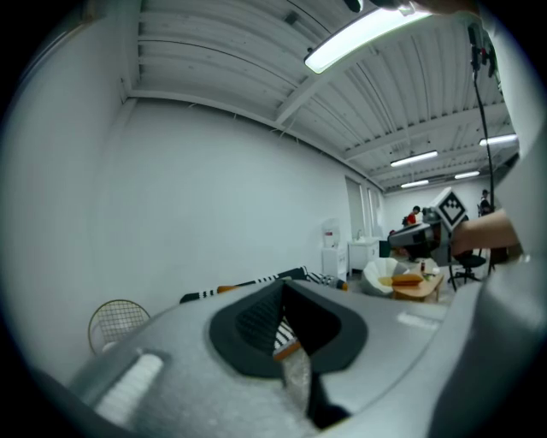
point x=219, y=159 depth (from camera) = 1.59 m
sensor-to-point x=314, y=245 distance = 2.47 m
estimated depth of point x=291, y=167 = 2.33 m
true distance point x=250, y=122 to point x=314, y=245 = 2.54 m
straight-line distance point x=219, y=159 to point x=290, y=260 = 1.90 m
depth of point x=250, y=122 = 1.90 m
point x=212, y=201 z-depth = 1.51 m
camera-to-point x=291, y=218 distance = 2.22 m
